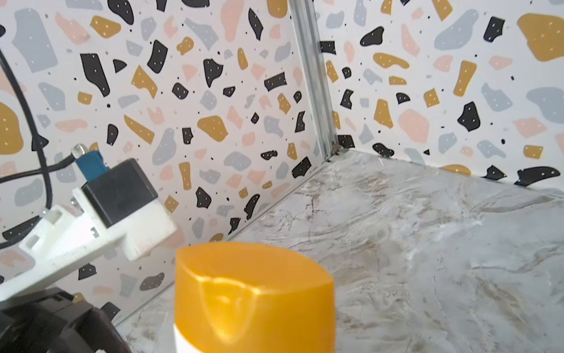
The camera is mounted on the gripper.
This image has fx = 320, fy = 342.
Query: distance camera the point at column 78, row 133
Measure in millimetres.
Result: Looks like 468 mm.
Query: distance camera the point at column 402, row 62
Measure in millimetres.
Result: Looks like 578 mm.
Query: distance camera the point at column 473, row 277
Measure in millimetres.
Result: Looks like 392 mm.
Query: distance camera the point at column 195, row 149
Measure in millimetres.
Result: Looks like 590 mm.
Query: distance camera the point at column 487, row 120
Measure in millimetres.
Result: Looks like 521 mm.
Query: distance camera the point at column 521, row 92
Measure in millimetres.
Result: Looks like 475 mm.
